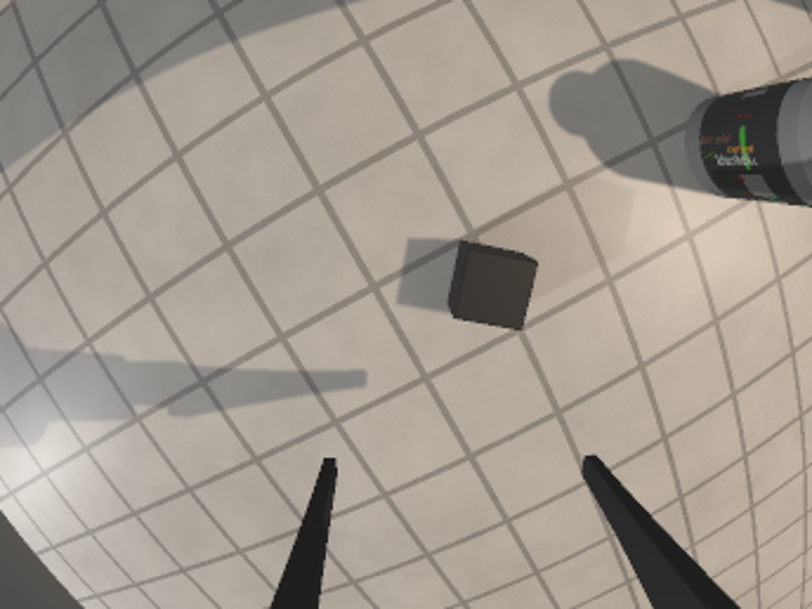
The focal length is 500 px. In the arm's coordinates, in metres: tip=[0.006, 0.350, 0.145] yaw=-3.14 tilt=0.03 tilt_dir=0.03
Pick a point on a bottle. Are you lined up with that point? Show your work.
Bottle: at (806, 145)
Going straight down, the gripper lands at: (441, 362)
Gap right in the picture: about 0.133 m
Gap up in the picture: about 0.125 m
Picture right, in the arm's axes = (cos(yaw), sin(yaw)) = (cos(-3.14), sin(-3.14)) = (-1.000, -0.002)
Picture up, in the arm's axes = (-sin(yaw), cos(yaw)) = (0.002, -1.000)
Move = gap right * picture right + gap up * picture up = 0.133 * (-1.000, -0.002) + 0.125 * (0.002, -1.000) = (-0.133, -0.125) m
Target = tip + move = (0.006, 0.350) + (-0.133, -0.125) = (-0.127, 0.225) m
Length of the move = sqrt((-0.133)^2 + (-0.125)^2) = 0.183 m
Lined up (within 0.02 m)? 0.183 >= 0.02, so no
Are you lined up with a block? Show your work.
Block: at (492, 286)
Going straight down, the gripper lands at: (441, 362)
Gap right in the picture: about 0.017 m
Gap up in the picture: about 0.049 m
Picture right, in the arm's axes = (cos(yaw), sin(yaw)) = (cos(-3.14), sin(-3.14)) = (-1.000, -0.002)
Picture up, in the arm's axes = (-sin(yaw), cos(yaw)) = (0.002, -1.000)
Move = gap right * picture right + gap up * picture up = 0.017 * (-1.000, -0.002) + 0.049 * (0.002, -1.000) = (-0.017, -0.049) m
Target = tip + move = (0.006, 0.350) + (-0.017, -0.049) = (-0.011, 0.301) m
Length of the move = sqrt((-0.017)^2 + (-0.049)^2) = 0.052 m
Lined up (within 0.02 m)? 0.052 >= 0.02, so no
